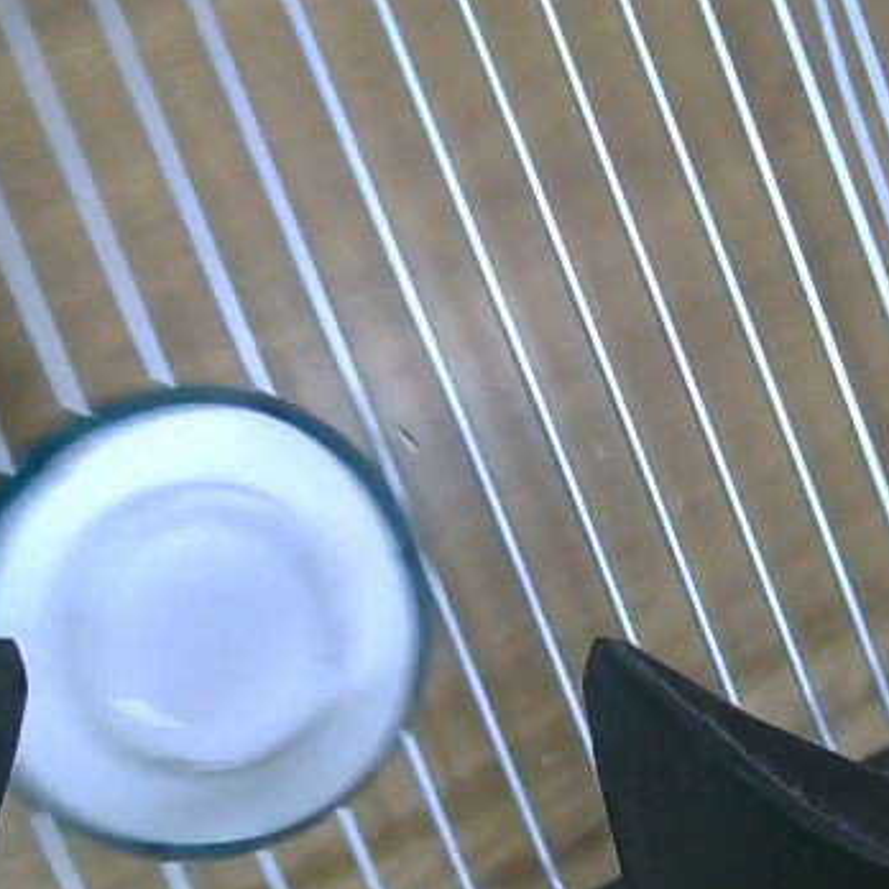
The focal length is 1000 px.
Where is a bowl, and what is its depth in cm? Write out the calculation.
Pixel: (197, 616)
Edges: (115, 399), (282, 836)
Size in the image = √((282 - 115)² + (836 - 399)²) = 468 px
Physical size ≈ 9.9 cm
Distance from the camera = focal length · physical size / size in the image = 1000 · 9.9 / 468 = 21.2 cm
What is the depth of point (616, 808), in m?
0.14
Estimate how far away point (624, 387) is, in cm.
33.5
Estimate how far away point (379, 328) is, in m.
0.32
